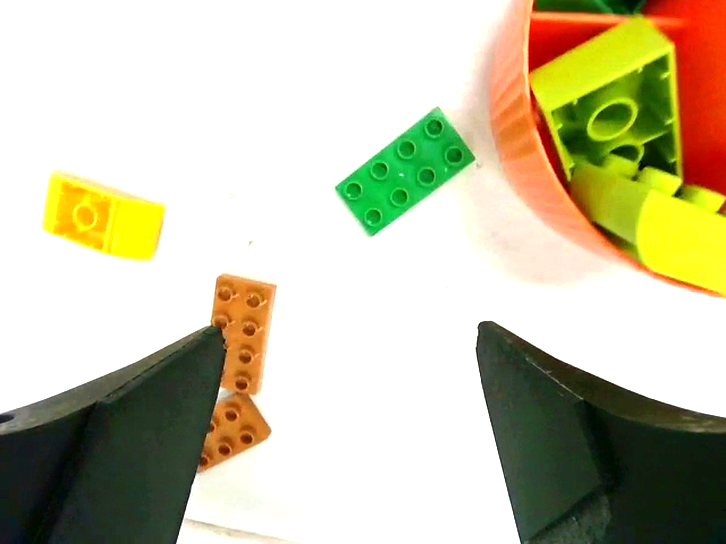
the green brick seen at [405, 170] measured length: 6.4 cm
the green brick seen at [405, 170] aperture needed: 3.2 cm
